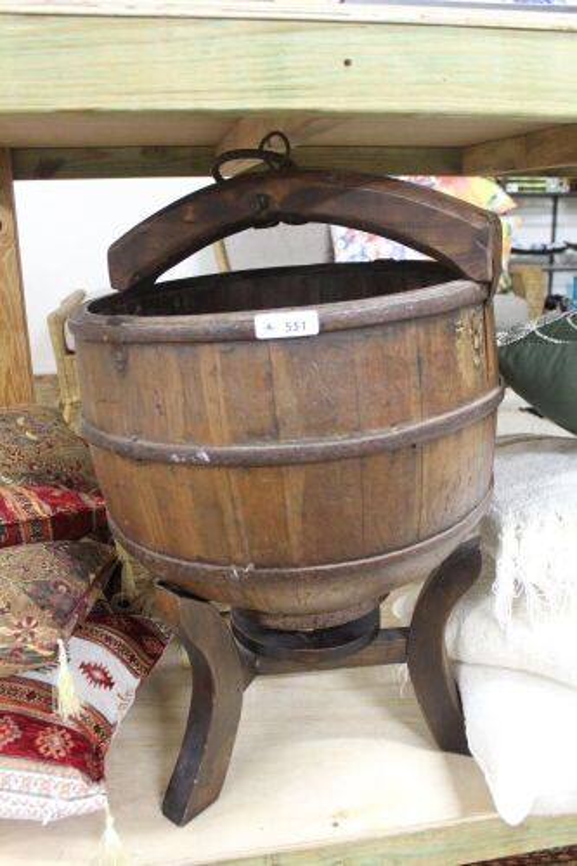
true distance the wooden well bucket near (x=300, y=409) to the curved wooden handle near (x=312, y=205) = 22.9 cm
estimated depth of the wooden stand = 125.7 cm
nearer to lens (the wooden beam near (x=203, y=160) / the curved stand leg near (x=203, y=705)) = The curved stand leg
